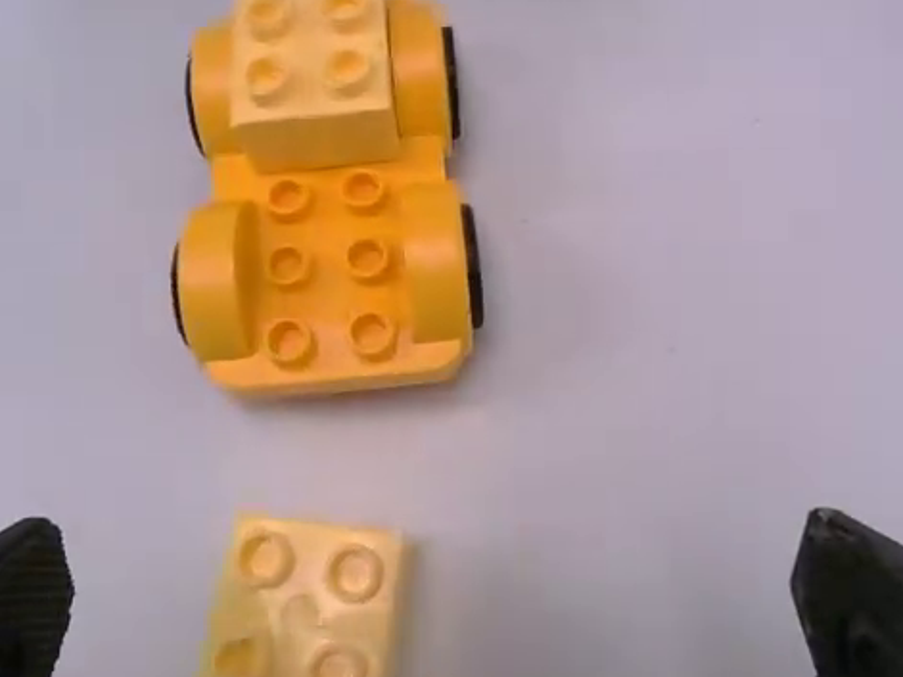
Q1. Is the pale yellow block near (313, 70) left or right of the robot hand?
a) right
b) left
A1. b

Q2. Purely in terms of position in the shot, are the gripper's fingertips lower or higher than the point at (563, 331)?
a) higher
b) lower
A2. b

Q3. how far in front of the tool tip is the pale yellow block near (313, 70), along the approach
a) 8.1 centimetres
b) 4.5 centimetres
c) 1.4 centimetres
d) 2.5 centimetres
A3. a

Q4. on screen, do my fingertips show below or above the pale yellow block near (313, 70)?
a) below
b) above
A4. a

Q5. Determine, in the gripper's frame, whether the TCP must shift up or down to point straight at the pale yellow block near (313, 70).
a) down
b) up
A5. b

